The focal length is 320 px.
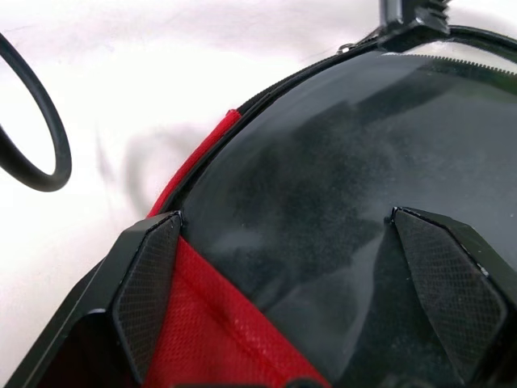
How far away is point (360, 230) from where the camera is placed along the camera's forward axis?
3.93 inches

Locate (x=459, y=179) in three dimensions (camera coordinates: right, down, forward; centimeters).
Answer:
(6.9, -0.5, 10.6)

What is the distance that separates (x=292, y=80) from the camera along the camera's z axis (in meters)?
0.127

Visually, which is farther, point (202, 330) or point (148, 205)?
point (148, 205)

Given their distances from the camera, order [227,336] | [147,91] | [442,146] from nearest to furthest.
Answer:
[227,336] < [442,146] < [147,91]

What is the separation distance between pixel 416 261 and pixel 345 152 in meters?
0.045

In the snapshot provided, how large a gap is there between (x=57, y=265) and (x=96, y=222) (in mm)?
19

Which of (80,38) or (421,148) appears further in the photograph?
(80,38)

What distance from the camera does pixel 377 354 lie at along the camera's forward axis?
83 millimetres

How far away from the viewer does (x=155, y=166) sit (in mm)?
133

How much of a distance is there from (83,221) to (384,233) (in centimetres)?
10.6

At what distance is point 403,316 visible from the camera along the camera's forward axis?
0.282ft

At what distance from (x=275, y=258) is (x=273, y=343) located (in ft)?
0.082

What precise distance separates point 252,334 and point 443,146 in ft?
0.302

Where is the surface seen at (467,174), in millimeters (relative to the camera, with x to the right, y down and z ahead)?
(72, -7, 107)

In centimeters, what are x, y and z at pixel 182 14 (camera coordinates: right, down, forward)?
(-4.3, -10.7, 18.9)

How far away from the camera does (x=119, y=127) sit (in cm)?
14.3

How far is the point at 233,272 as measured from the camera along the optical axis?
9.4 centimetres

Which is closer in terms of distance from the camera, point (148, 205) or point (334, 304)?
point (334, 304)

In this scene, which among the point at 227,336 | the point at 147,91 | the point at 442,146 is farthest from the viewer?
the point at 147,91

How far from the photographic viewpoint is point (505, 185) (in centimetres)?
10.2

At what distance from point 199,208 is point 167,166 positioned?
0.038 metres

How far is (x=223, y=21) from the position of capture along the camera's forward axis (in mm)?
184
